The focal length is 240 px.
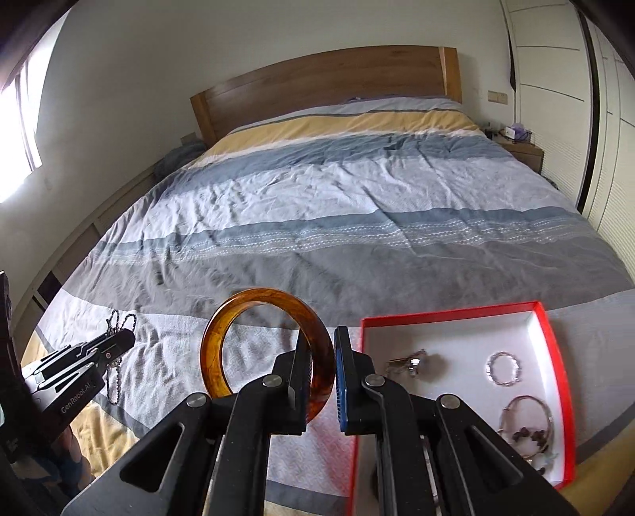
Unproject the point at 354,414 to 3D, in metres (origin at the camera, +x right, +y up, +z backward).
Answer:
(0.009, -0.042, -0.063)

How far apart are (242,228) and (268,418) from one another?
0.489m

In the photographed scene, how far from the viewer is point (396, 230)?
394mm

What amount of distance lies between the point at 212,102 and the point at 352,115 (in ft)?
3.537

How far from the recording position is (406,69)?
105.4 cm

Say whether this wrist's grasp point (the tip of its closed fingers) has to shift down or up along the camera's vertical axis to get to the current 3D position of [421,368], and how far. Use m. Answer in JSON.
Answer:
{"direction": "down", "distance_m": 0.062}

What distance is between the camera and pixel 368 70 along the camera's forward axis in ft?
3.639

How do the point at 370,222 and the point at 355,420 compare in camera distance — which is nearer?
the point at 355,420

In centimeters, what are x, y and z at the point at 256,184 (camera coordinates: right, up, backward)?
(-20.2, 26.2, -69.5)

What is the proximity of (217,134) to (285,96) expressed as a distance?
598 millimetres

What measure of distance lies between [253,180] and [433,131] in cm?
79.4

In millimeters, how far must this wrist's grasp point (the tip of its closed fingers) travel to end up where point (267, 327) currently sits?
186

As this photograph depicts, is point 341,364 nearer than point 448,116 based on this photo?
Yes

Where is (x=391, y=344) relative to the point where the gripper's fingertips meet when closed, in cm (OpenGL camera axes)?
(7.1, -4.1, -11.2)

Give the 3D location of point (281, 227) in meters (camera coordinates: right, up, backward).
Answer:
(-0.082, 0.085, -0.475)

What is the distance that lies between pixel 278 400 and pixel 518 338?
268 mm

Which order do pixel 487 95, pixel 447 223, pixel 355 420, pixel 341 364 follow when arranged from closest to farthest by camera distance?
pixel 355 420
pixel 341 364
pixel 447 223
pixel 487 95

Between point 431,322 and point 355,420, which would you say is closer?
point 355,420

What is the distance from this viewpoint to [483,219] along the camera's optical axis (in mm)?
377

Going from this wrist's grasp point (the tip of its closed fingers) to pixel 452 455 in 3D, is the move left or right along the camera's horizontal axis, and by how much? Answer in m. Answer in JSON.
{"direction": "right", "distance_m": 0.030}

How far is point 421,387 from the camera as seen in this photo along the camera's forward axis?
203 millimetres

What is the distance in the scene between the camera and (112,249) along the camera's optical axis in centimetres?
62.9

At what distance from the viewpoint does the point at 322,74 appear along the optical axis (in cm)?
116.1

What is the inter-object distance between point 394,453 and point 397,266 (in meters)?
0.302

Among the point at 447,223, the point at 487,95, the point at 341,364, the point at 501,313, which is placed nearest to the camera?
the point at 341,364

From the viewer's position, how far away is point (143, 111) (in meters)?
1.222

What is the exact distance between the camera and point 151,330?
1.055 feet
